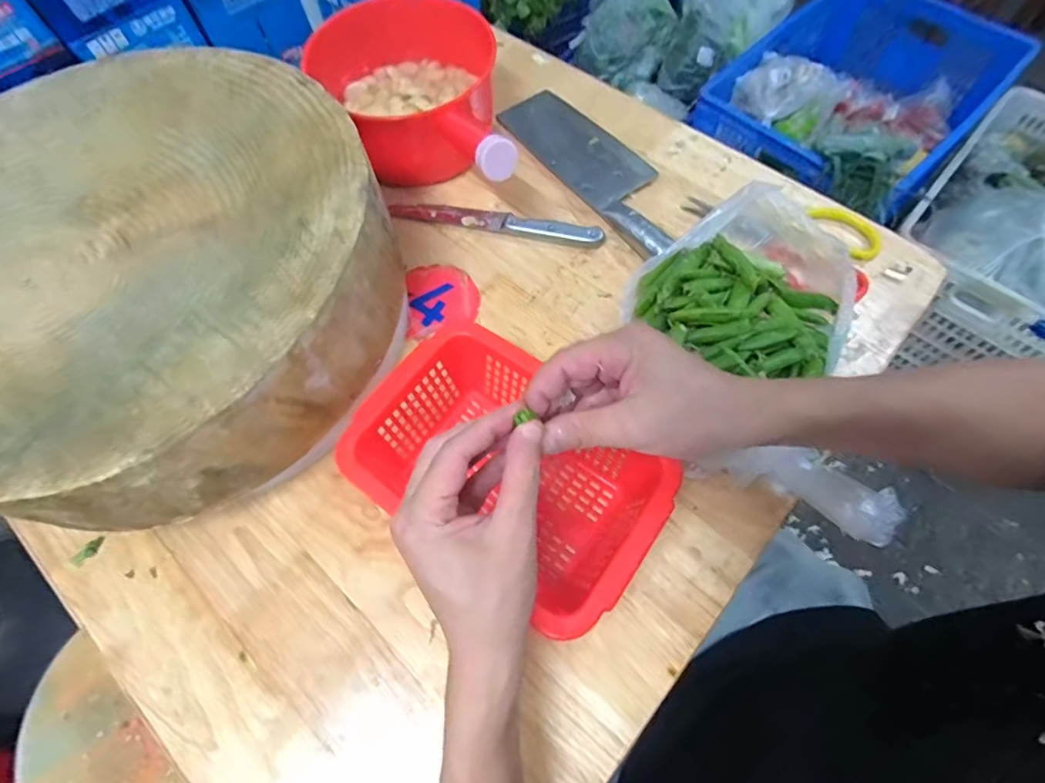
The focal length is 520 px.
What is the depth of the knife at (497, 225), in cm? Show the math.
Edges: (390, 205), (604, 239)
True size across the line of sight ≈ 23.7 cm
Size in the image = √((604 - 390)² + (239 - 205)²) = 217 px
Distance = focal length × true size / size in the image = 520 × 23.7 / 217 = 56.8 cm
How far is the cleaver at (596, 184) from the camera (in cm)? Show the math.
Edges: (521, 101), (673, 240)
True size across the line of sight ≈ 23.6 cm
Size in the image = √((673 - 521)² + (240 - 101)²) = 206 px
Distance = focal length × true size / size in the image = 520 × 23.6 / 206 = 59.6 cm
